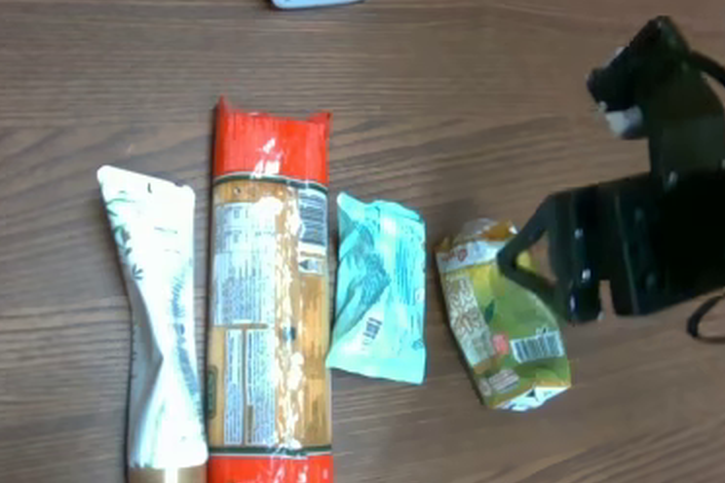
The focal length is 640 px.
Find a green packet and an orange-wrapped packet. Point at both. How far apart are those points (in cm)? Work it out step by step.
Green packet: pixel (505, 328), depth ~ 45.3 cm
Orange-wrapped packet: pixel (267, 376), depth ~ 40.6 cm
Difference in the image plane ~ 16.9 cm
Depth difference = 45.3 - 40.6 = 4.7 cm
Straight-line distance = sqrt(difference in the image plane**2 + depth difference**2) = sqrt(16.9**2 + 4.7**2) = 17.5 cm
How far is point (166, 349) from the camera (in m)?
0.375
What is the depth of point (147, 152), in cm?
43.9
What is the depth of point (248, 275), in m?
0.413
